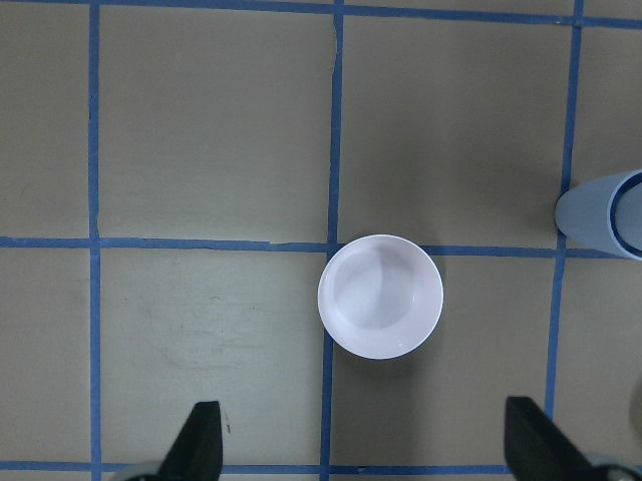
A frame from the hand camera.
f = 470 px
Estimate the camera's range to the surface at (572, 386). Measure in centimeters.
49.9 centimeters.

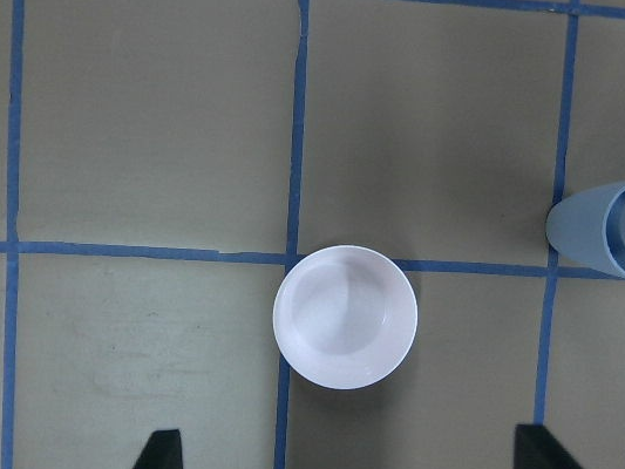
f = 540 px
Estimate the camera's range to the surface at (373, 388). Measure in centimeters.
49.4 centimeters.

